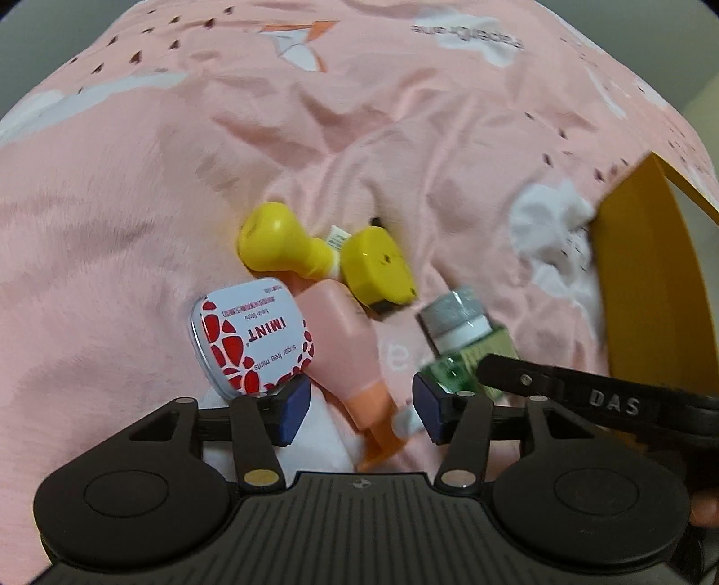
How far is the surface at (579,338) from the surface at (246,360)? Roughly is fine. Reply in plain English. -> The surface at (579,338) and the surface at (246,360) are 25 centimetres apart.
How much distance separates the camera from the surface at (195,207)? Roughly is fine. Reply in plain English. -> Along the camera's viewing axis, the surface at (195,207) is 14 centimetres out.
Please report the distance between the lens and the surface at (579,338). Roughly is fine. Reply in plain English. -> From the viewpoint of this photo, the surface at (579,338) is 23 centimetres away.
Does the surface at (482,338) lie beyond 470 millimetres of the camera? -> no
